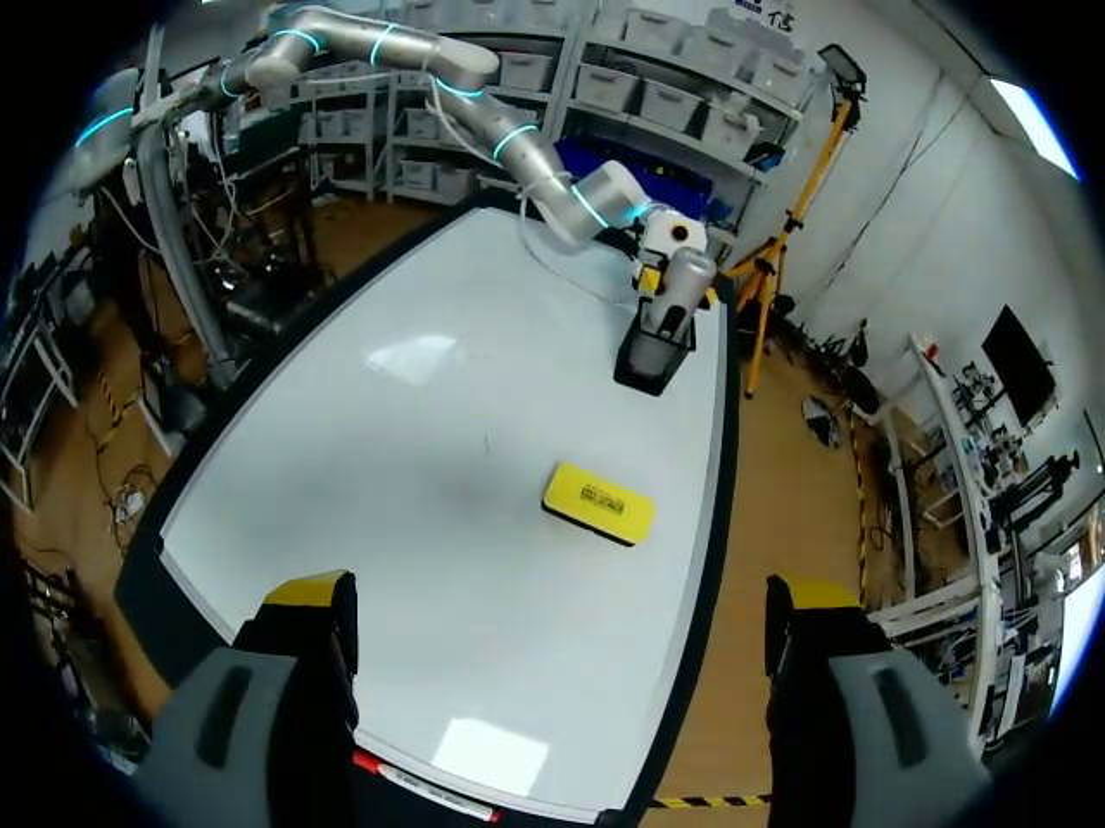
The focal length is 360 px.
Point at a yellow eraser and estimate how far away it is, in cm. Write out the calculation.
Pixel: (589, 501)
Edge pixels: (549, 483), (650, 527)
Apparent size = √((650 - 549)² + (527 - 483)²) = 110 px
Actual size ≈ 11.1 cm
Depth = focal length · actual size / apparent size = 360 · 11.1 / 110 = 36.3 cm
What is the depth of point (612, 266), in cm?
66.0
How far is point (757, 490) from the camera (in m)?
1.422
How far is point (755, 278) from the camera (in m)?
1.647
